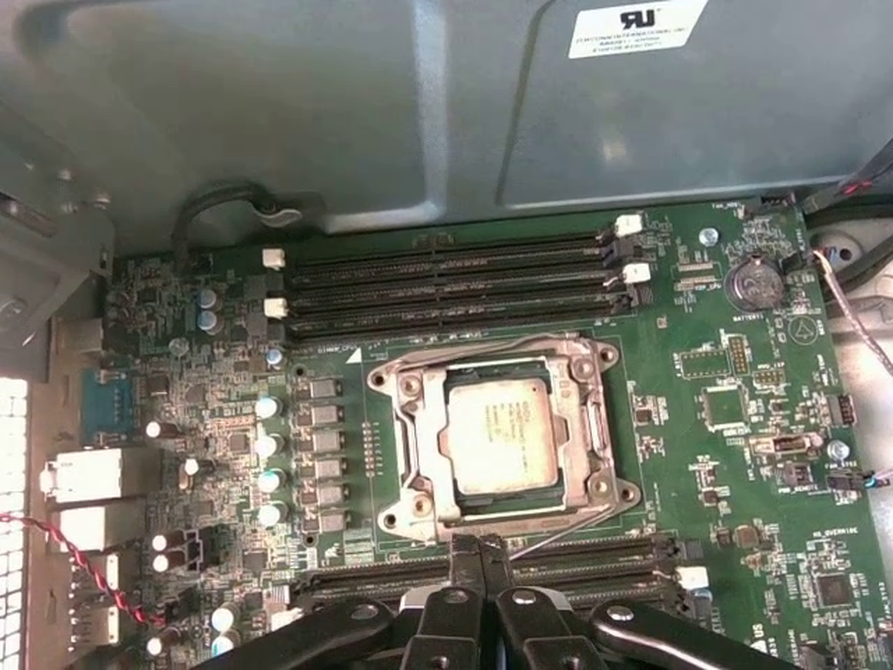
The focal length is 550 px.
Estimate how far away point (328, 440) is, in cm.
21.4
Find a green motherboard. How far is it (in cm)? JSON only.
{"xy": [740, 418], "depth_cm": 22.3}
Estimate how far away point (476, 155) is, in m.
0.19
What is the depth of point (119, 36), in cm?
12.4
